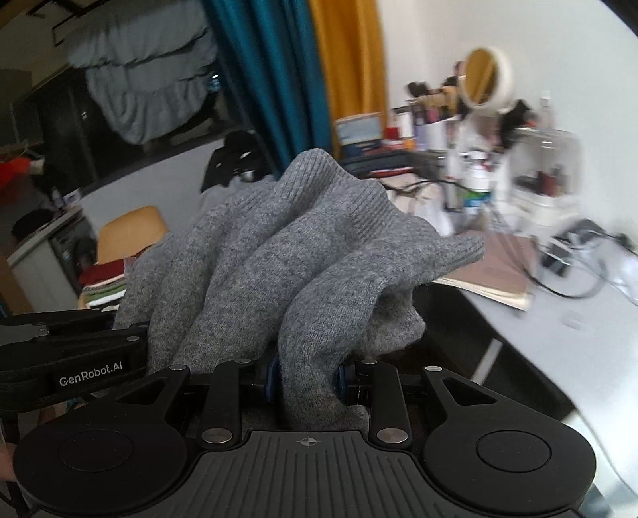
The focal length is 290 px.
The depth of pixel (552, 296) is 376 mm.
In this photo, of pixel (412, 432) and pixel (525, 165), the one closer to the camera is pixel (412, 432).
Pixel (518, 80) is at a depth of 516 mm.
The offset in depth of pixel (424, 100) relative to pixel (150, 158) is -1427 mm.
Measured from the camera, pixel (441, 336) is 424 mm away.
